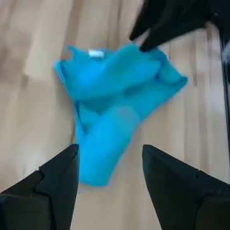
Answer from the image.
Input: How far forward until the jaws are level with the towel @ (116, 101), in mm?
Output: 206 millimetres.
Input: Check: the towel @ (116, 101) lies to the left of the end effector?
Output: Nope.
